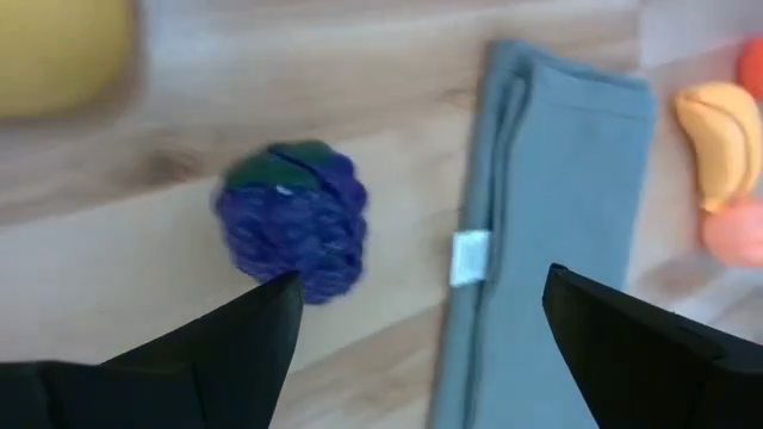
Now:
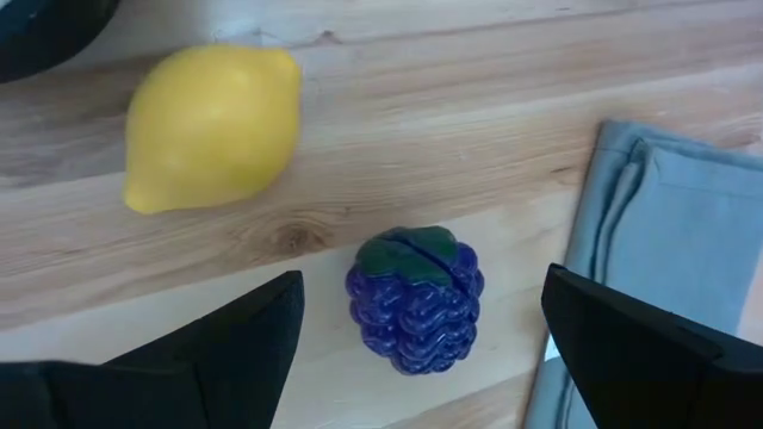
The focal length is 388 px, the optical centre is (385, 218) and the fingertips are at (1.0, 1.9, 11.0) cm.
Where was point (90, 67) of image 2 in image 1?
out of view
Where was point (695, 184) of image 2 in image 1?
[581, 104]
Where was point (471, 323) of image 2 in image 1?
[353, 237]
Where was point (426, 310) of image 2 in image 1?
[298, 222]
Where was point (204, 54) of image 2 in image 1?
out of view
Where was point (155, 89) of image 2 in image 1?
out of view
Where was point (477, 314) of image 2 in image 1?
[362, 230]
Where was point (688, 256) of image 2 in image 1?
[581, 177]
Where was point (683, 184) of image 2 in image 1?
[570, 104]
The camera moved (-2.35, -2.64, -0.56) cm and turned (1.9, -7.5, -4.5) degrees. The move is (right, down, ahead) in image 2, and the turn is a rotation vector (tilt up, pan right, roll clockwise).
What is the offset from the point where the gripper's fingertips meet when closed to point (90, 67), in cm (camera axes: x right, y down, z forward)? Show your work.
Match in image 1: out of view, so can't triangulate
Depth ≈ 12.1 cm
Right of the camera ≈ -9.4 cm
Down from the camera ≈ -4.8 cm
From the fingertips = (right, down, depth) - fingertips = (-9.4, -4.8, 12.1) - (1.0, 1.9, 11.0) = (-10.4, -6.7, 1.1) cm
Between the fingers? no
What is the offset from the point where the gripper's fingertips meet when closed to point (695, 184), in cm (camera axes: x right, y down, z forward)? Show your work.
Match in image 1: (581, 104)
Lens distortion: small
Without the rotation = (581, 104) rotated by (-1.9, 7.5, 4.5) degrees = (656, 128)
Parallax in y = 128 - 184 = -56 px
Pixels from centre = 128 - 218 = -90 px
Depth = (focal length * move down - pixels from centre * move ahead) / parallax = (388 * (-2.64) - (-90) * (-0.56)) / (-56) = (-1024.32 - 50.4) / (-56) = -1074.72 / (-56) = 19.2 cm
Right of the camera ≈ 15.6 cm
Down from the camera ≈ -1.7 cm
From the fingertips = (right, down, depth) - fingertips = (15.6, -1.7, 19.2) - (1.0, 1.9, 11.0) = (14.6, -3.6, 8.2) cm
Between the fingers? no
